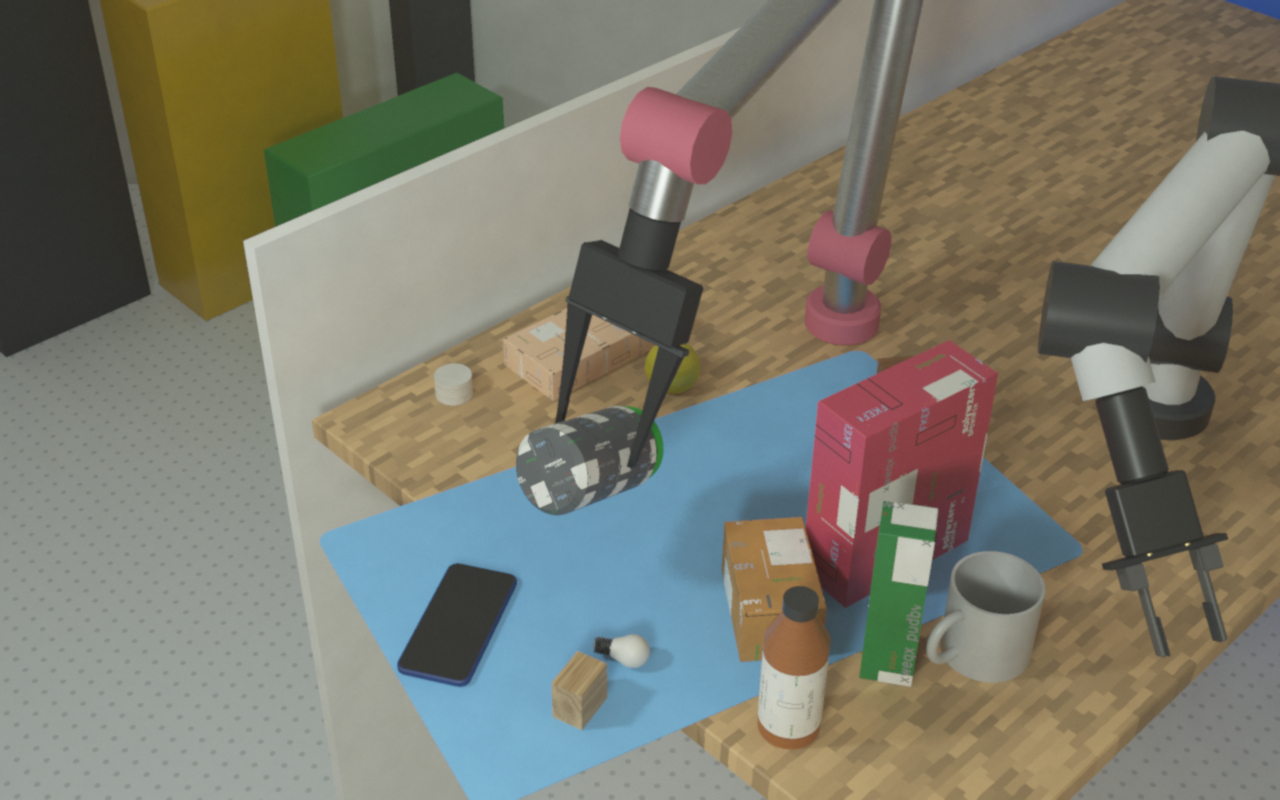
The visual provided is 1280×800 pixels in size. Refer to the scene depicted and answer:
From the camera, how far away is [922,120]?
233.8 centimetres

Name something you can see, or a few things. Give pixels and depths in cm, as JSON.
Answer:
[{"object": "cylinder", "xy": [453, 384], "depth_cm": 179.3}, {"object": "box", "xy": [896, 458], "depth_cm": 147.8}]

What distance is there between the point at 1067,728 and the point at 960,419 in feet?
0.96

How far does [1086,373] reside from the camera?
139.8 cm

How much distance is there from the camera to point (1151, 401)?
176.7 cm

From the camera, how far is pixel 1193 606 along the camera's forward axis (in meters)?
1.57

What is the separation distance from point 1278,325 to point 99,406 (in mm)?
2326

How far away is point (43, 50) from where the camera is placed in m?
3.18

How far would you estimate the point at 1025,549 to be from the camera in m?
1.63

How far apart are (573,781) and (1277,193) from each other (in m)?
1.37

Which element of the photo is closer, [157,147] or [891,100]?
[891,100]

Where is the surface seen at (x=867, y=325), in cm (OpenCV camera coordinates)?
(26.5, -8.7, 189.0)

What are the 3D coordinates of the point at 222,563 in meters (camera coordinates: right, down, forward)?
(-0.762, 0.298, 2.961)

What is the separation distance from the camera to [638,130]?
1389mm

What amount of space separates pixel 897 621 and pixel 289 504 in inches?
31.66

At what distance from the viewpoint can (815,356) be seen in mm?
1885

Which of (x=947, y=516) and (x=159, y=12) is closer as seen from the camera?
(x=947, y=516)

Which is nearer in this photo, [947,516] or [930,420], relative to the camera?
[930,420]
